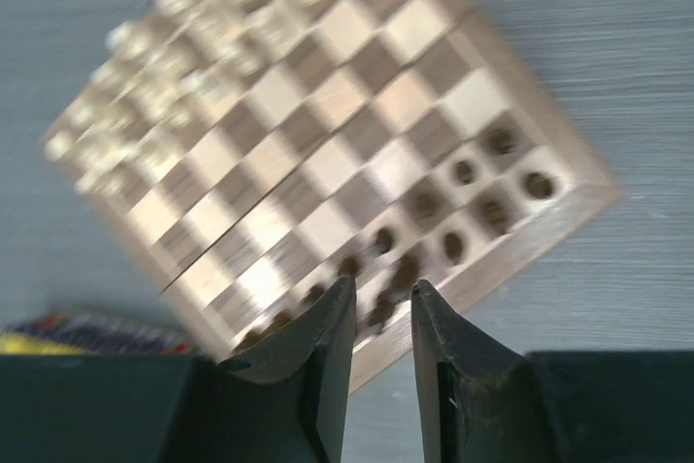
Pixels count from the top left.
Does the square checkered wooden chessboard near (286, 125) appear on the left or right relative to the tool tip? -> Easy: left.
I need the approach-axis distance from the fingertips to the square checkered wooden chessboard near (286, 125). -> 14.8 cm forward.
